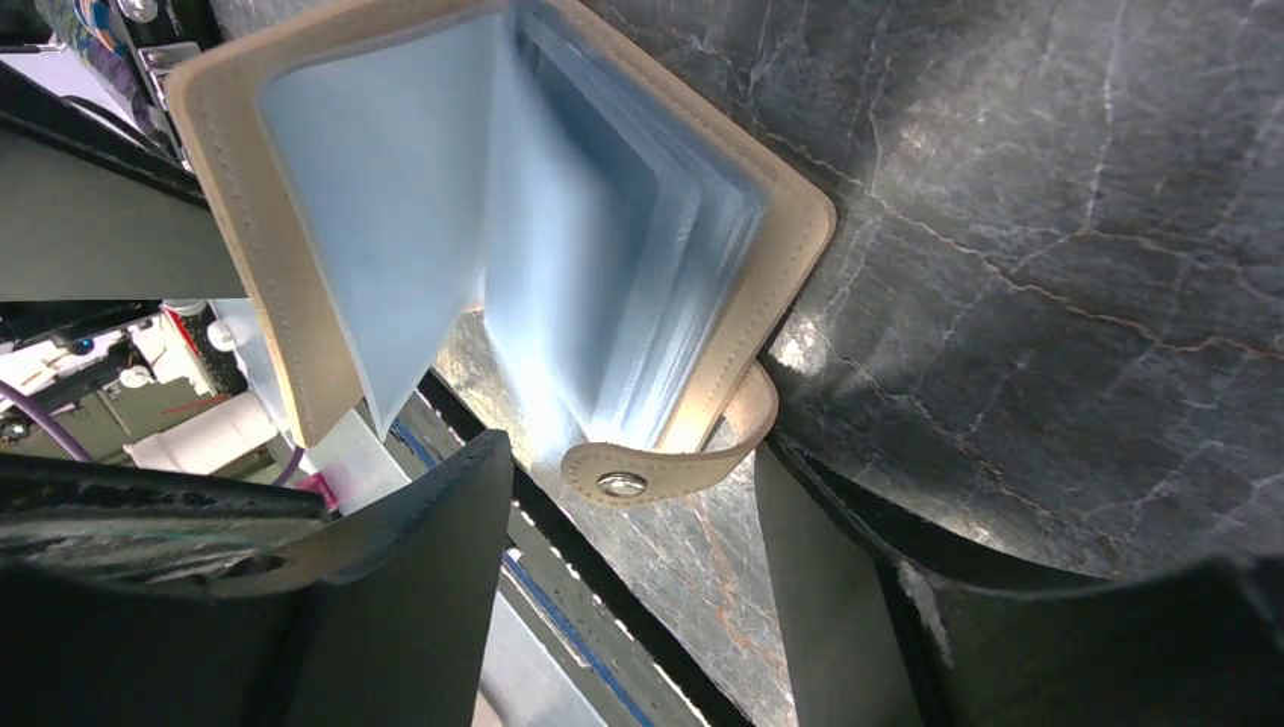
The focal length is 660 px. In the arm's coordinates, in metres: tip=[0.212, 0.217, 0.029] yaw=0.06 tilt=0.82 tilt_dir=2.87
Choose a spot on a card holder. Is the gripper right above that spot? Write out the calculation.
Card holder: pixel (621, 476)
Spot straight below the gripper: (677, 411)
Offset right in the picture ≈ 0.014 m (measured in the arm's xy plane; from this camera angle, the point appears left of the landing spot)
Offset up in the picture ≈ 0.010 m (measured in the arm's xy plane; from this camera angle, the point appears below the landing spot)
Picture right, in the arm's axes = (cos(yaw), sin(yaw)) = (cos(0.06), sin(0.06)) = (0.998, 0.060)
Picture up, in the arm's axes = (-sin(yaw), cos(yaw)) = (-0.060, 0.998)
Move = offset right × picture right + offset up × picture up = 0.014 × (0.998, 0.060) + 0.010 × (-0.060, 0.998) = (0.013, 0.011) m
Target = tip + move = (0.212, 0.217) + (0.013, 0.011) = (0.225, 0.228) m
Distance to move = √(0.013² + 0.011²) = 0.017 m
Lined up (within 0.02 m)? 0.017 < 0.02, so yes
